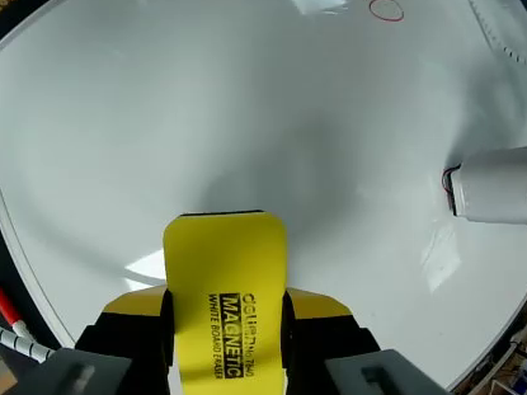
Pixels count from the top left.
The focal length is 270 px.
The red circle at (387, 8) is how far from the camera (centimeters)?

18 centimeters

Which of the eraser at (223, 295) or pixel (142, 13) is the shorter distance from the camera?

the eraser at (223, 295)

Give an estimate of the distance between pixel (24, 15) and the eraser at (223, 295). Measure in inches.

11 inches

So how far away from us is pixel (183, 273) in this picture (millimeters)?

96 millimeters

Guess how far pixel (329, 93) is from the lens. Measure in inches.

7 inches

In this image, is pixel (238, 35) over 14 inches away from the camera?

no

